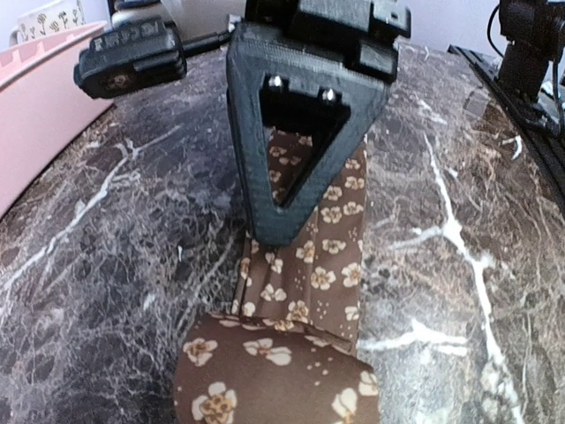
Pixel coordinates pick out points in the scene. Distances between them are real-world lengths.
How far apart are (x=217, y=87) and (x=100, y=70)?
0.582ft

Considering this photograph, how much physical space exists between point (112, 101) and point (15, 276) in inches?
7.59

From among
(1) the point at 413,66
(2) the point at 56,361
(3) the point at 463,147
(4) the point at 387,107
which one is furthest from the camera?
(1) the point at 413,66

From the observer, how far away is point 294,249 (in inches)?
5.51

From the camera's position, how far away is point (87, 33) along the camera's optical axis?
186mm

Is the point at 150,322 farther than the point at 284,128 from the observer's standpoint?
No

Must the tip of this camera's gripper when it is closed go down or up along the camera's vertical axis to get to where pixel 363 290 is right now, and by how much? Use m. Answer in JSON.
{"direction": "up", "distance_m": 0.019}

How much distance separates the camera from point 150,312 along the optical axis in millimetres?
123

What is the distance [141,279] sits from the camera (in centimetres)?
13.4

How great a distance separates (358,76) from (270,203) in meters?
0.06

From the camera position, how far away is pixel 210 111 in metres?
0.24

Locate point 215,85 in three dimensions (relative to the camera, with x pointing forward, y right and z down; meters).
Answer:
(0.279, -0.059, -0.127)

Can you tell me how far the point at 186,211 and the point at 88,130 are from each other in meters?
0.16

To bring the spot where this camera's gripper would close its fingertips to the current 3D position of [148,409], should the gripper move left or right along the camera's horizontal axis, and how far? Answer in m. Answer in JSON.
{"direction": "left", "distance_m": 0.039}

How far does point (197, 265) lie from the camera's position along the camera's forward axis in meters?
0.14

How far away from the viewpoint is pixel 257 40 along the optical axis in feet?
0.33

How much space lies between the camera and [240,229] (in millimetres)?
155

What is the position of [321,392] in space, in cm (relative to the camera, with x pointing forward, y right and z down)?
(4.9, 0.9, 3.3)

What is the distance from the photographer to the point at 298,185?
0.12m

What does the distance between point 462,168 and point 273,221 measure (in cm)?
15.9

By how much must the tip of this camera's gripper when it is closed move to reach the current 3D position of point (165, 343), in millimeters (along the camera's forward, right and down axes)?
(21, -48, 0)

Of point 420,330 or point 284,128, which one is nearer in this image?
point 420,330

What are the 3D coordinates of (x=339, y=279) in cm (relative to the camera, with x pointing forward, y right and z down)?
(13.1, 2.9, 2.9)

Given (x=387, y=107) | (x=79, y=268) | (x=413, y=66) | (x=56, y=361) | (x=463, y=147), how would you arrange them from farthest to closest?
(x=413, y=66) → (x=387, y=107) → (x=463, y=147) → (x=79, y=268) → (x=56, y=361)

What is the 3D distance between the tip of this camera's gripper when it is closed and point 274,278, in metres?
0.05

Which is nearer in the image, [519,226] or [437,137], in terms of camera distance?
[519,226]

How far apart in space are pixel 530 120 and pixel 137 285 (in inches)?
15.19
